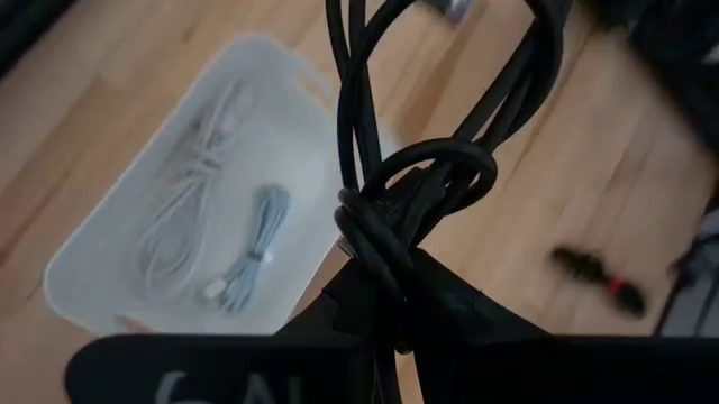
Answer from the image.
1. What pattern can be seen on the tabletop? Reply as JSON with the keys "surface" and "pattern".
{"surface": "tabletop", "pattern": "wood grain in strips"}
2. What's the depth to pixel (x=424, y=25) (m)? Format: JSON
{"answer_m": 0.357}
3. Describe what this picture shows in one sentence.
A gripper holds a looped black cable above a wooden surface, with a white tray containing a white cable and a grey cable bundle below.
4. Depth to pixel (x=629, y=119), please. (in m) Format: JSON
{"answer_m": 0.479}
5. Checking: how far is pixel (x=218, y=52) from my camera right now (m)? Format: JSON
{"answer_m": 0.285}
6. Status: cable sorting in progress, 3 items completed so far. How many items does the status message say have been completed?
The status message says 3 items have been completed.
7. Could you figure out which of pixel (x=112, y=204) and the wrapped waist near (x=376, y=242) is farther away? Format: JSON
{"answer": "pixel (x=112, y=204)"}
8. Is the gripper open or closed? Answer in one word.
Closed
